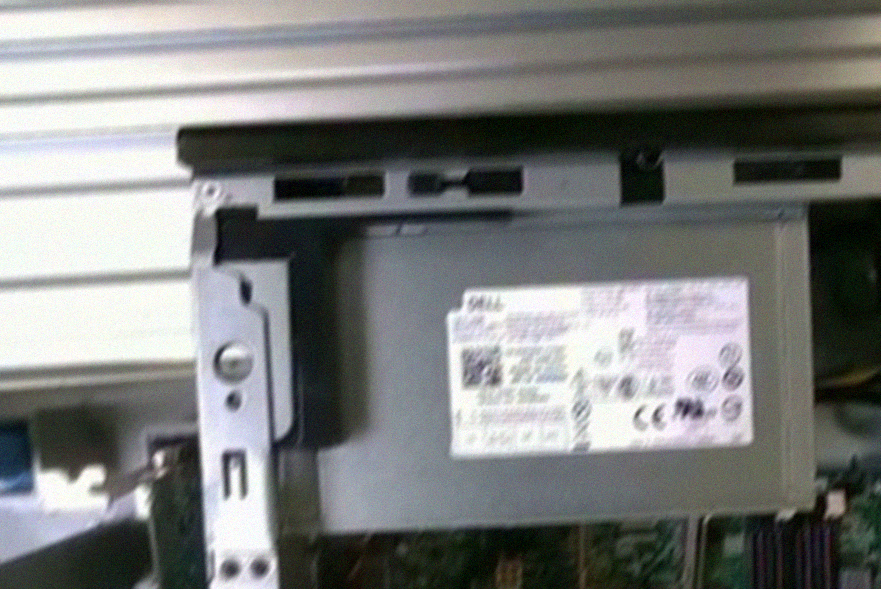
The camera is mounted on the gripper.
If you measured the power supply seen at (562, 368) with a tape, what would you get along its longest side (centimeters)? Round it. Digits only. 12
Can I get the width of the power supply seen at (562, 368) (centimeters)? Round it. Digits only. 8
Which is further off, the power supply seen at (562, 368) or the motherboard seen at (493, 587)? motherboard
